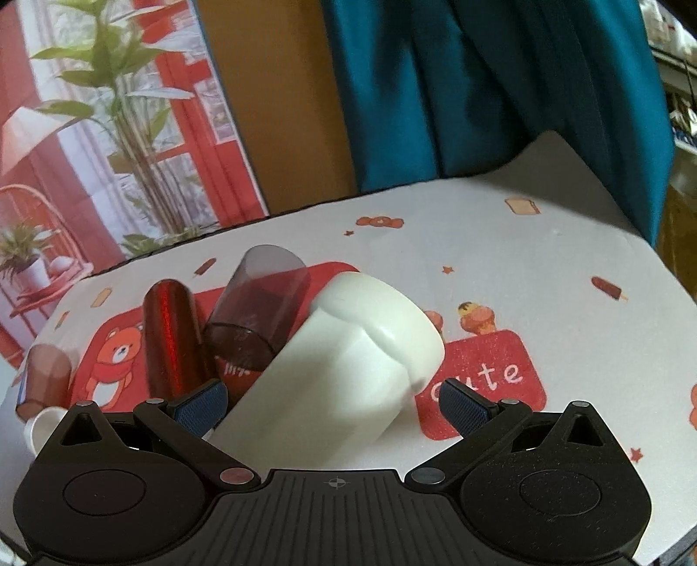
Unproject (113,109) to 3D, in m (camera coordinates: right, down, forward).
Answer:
(-0.459, -0.399, 0.459)

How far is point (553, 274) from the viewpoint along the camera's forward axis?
263mm

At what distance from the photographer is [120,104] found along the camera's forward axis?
0.458 metres

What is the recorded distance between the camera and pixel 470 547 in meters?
0.036

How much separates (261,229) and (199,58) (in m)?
0.400

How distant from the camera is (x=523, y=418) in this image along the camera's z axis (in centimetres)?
7.6

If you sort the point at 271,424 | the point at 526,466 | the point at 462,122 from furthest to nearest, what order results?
the point at 462,122 > the point at 271,424 > the point at 526,466

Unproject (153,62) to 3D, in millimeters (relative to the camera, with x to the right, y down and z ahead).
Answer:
(-360, -474, 426)

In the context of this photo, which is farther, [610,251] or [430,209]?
[430,209]

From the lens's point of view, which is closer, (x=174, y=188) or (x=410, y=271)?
(x=410, y=271)

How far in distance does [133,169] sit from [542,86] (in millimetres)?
743

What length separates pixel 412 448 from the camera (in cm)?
19.0

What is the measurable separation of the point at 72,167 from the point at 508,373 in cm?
85.8

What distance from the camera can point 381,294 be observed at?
6.73 inches

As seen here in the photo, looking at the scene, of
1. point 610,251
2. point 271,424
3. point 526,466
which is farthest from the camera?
point 610,251

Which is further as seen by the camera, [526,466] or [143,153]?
[143,153]

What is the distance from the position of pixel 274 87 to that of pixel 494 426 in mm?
548

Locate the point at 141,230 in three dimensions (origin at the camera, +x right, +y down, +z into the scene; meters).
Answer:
(-0.465, -0.173, 0.661)

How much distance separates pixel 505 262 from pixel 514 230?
6.0 cm

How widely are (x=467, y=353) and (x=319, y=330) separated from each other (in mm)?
126

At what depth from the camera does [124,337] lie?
0.345 metres

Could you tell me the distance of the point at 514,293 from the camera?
259 millimetres

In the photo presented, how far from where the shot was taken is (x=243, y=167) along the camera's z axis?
0.627 meters
